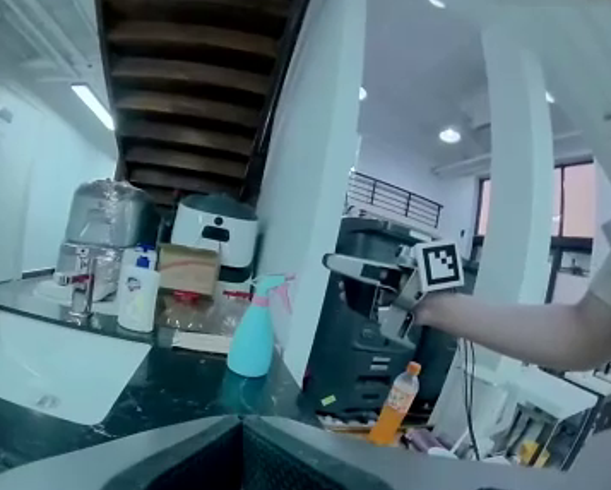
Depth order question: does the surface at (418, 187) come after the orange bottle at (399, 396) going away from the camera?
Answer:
yes
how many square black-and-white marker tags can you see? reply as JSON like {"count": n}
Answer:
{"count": 1}
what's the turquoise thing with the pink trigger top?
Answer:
a spray bottle
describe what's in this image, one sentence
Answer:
A wide-angle indoor view of a dark countertop with a sink and assorted bottles under a staircase, with a person's arm reaching in from the right holding a gripper device.
